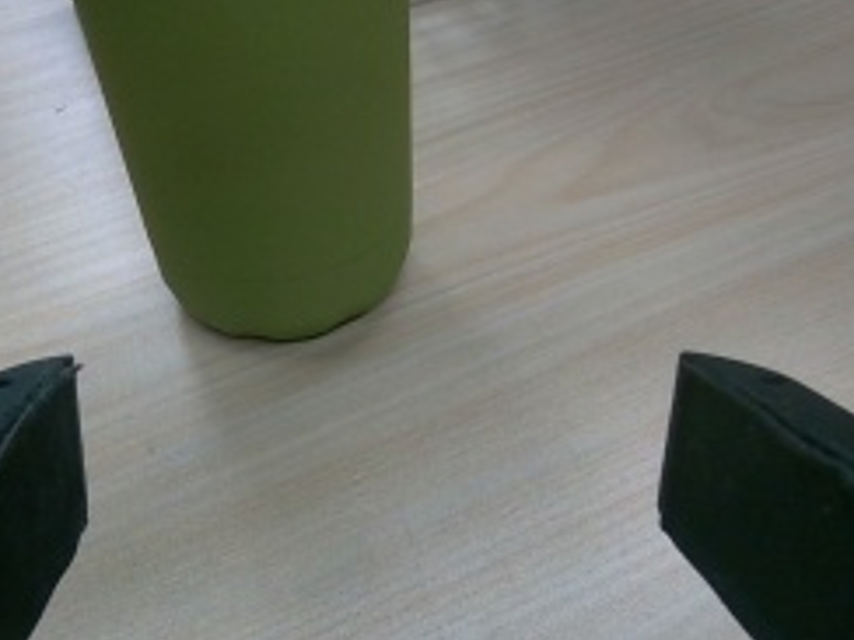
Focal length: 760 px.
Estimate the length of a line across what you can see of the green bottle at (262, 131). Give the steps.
True size ~ 6.7 cm
Endpoints: (117, 131), (411, 131)
Apparent size = 411 - 117 = 294 px
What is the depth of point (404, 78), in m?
0.169
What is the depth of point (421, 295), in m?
0.207
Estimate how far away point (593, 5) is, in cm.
32.9
